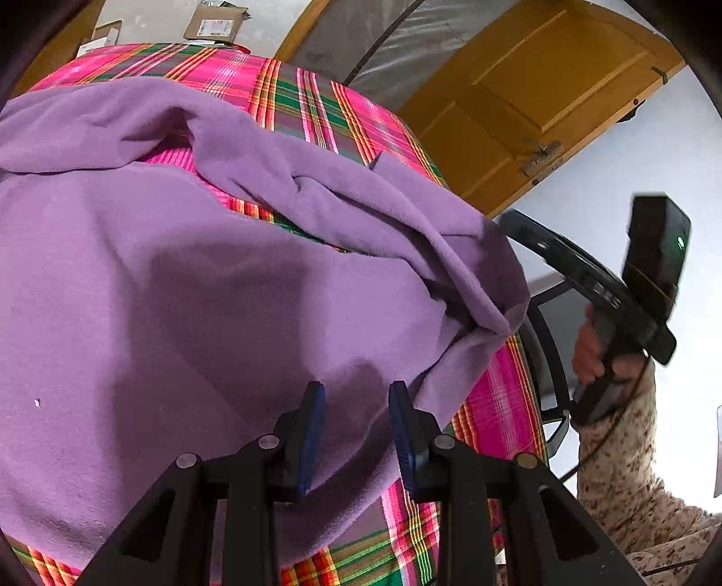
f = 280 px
plaid bedcover position in the image: (316, 104)
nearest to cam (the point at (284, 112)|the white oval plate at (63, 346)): no white oval plate visible
can see the purple garment: 1
the point at (437, 537) z distance from camera (inches): 5.1
